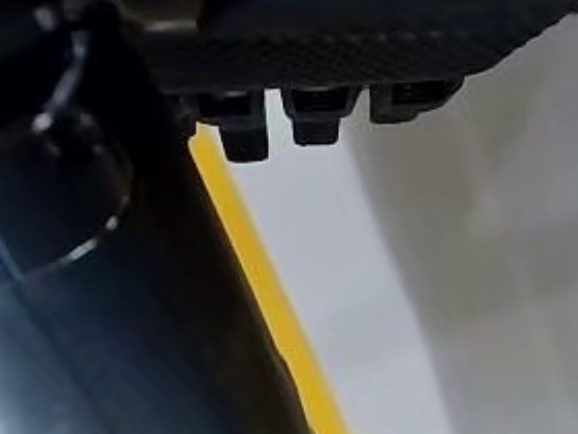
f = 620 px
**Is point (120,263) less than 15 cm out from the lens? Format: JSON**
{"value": true}

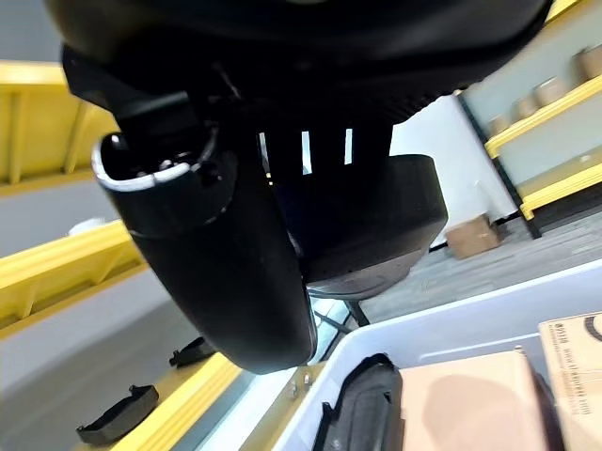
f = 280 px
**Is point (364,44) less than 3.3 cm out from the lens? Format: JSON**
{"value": false}

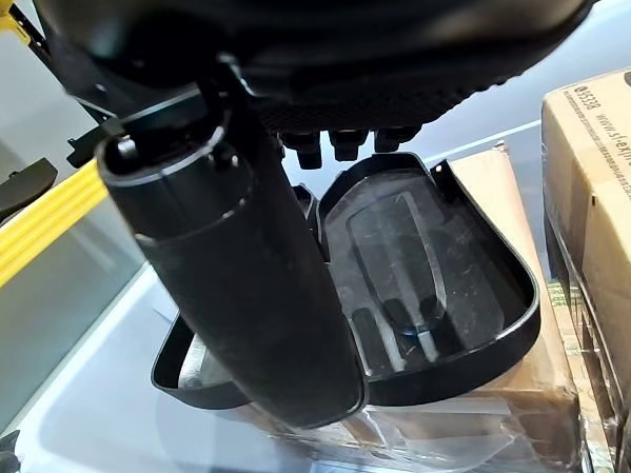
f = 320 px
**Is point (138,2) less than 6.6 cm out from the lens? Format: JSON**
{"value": true}

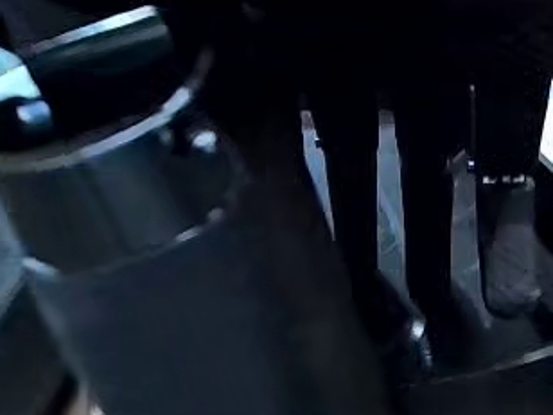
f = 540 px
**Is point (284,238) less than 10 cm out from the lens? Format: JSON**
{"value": true}

